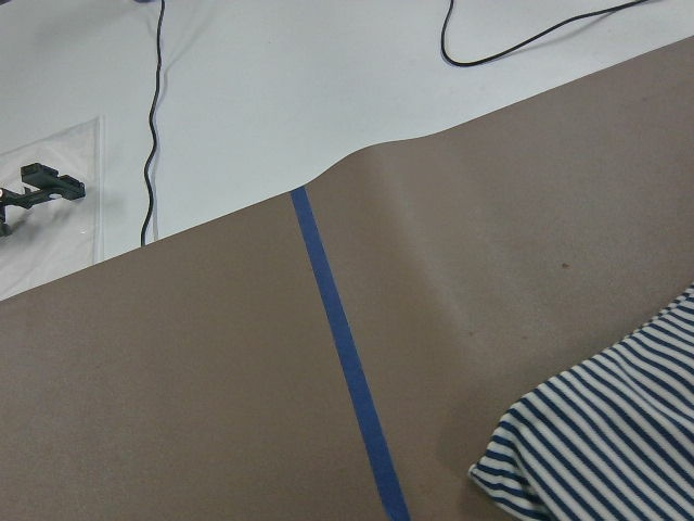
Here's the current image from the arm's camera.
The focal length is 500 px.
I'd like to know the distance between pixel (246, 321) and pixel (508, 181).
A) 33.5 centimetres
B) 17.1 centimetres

B

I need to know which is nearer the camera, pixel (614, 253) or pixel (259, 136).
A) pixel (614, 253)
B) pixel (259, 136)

A

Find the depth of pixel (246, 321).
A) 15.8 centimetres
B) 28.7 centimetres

B

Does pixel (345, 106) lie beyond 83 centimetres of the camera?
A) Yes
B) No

B

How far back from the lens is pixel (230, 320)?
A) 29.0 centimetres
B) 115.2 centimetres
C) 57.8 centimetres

A

